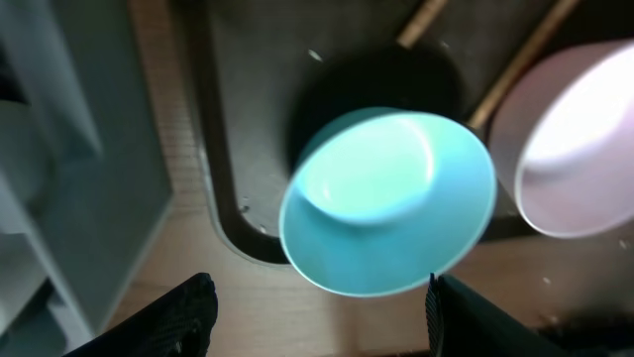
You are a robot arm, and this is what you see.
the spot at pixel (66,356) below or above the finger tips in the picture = below
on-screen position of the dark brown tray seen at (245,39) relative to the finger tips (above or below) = above
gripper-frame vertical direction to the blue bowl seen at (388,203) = down
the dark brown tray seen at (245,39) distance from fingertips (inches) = 5.0
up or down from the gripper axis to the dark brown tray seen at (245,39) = up
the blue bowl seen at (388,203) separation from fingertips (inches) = 5.5
